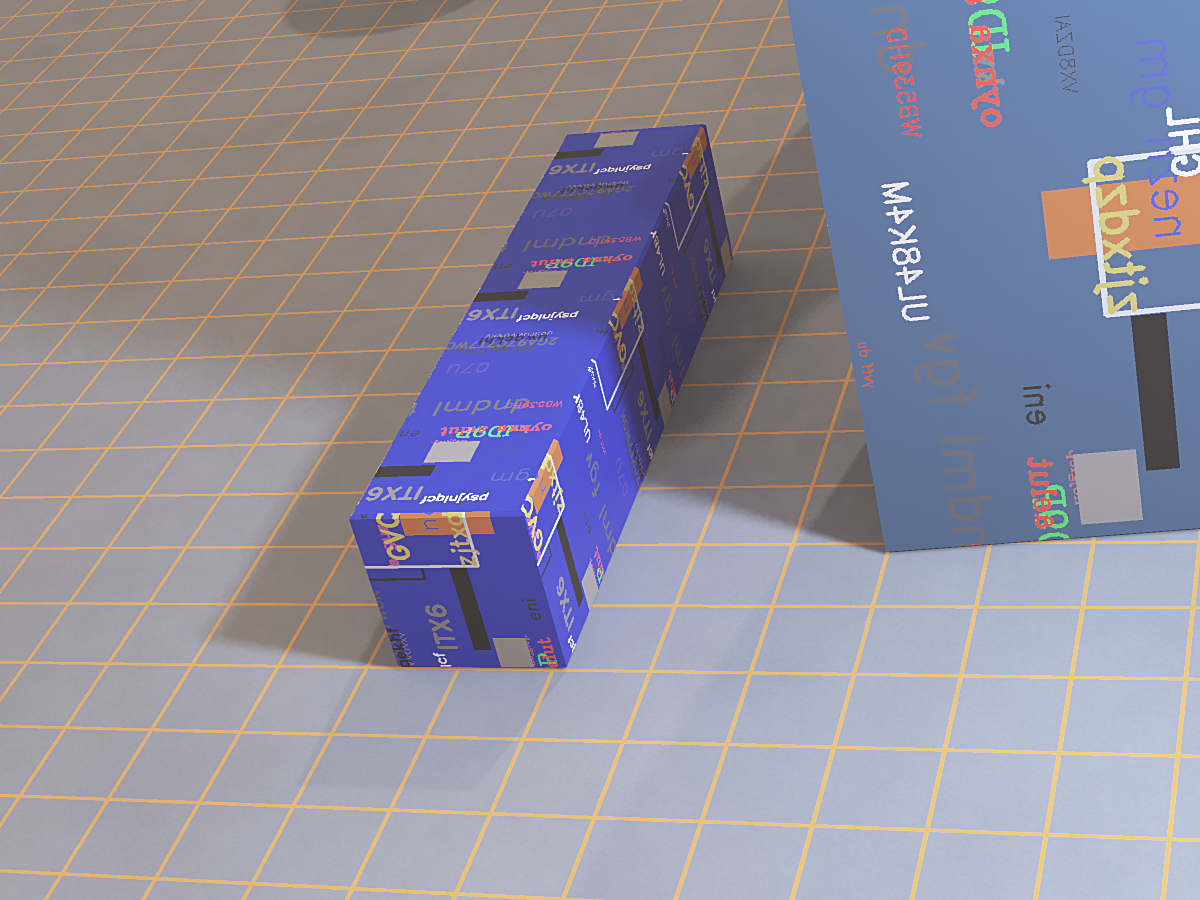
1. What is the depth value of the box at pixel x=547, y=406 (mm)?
495
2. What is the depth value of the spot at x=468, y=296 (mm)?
634
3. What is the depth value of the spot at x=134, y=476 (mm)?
591
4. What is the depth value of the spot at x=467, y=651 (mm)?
490
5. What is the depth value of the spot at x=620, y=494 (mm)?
522
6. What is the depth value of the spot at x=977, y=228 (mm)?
446
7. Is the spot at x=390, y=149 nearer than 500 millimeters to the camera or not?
No.
